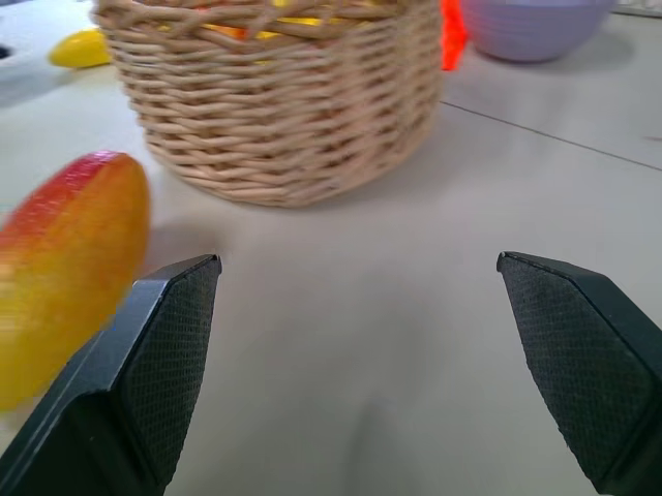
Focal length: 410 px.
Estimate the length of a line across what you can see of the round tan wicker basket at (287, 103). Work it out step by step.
Actual size ~ 17.3 cm
Edge pixels: (130, 103), (437, 103)
Size in pixels = 437 - 130 = 307 px
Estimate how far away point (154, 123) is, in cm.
22.2
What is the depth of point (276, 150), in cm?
19.8
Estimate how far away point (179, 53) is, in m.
0.18
